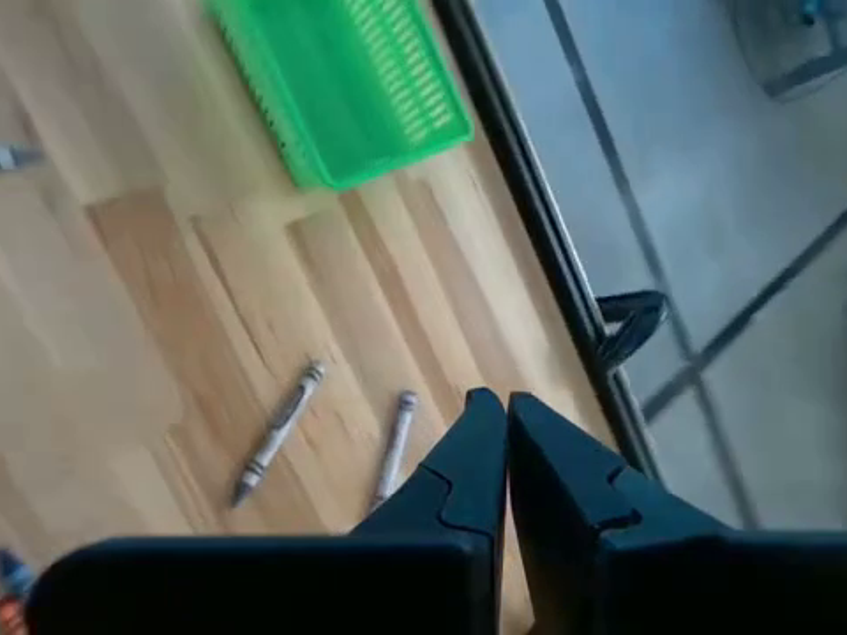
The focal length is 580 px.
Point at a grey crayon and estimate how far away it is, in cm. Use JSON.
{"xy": [292, 408], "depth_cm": 33.0}
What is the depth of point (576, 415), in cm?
46.7
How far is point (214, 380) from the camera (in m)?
0.31
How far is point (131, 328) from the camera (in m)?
0.29
